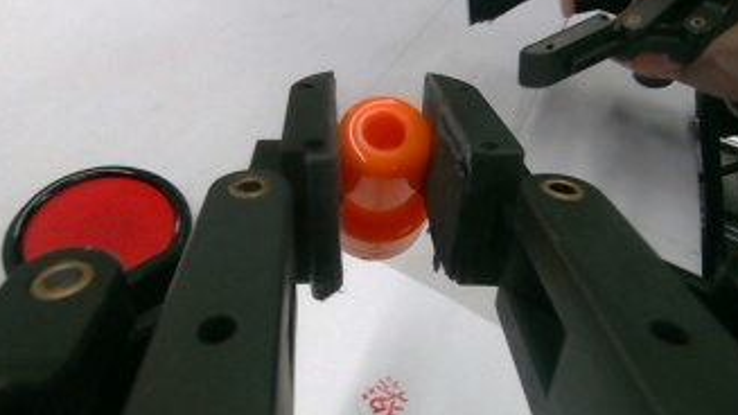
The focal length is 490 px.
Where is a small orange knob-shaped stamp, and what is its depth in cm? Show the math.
Pixel: (382, 127)
Opposite edges: (384, 98), (384, 258)
Size in the image = 258 - 98 = 160 px
Physical size: about 3.5 cm
Depth = focal length * physical size / size in the image = 490 * 3.5 / 160 = 10.7 cm
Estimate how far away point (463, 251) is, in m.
0.088
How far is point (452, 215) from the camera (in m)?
0.088
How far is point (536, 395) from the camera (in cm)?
7.2
